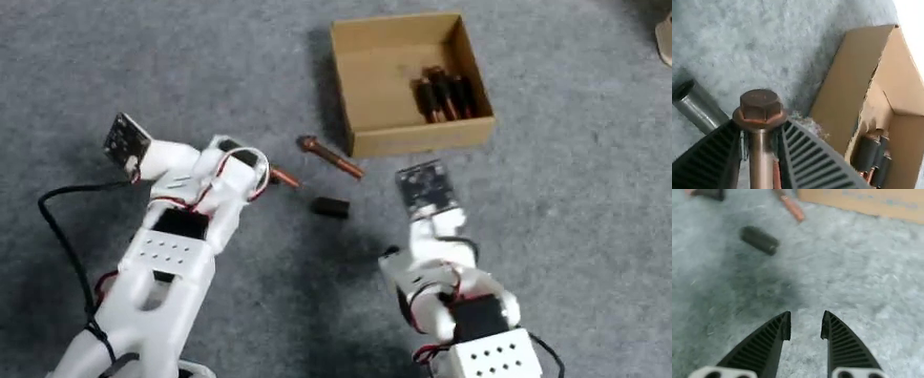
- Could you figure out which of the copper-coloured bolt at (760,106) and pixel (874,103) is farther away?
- pixel (874,103)
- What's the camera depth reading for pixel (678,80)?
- 16.9 centimetres
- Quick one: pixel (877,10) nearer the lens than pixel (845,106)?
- no
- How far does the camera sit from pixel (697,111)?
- 16.5 centimetres
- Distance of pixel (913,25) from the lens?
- 41.0 centimetres
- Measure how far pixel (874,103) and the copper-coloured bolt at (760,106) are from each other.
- 27.2 centimetres
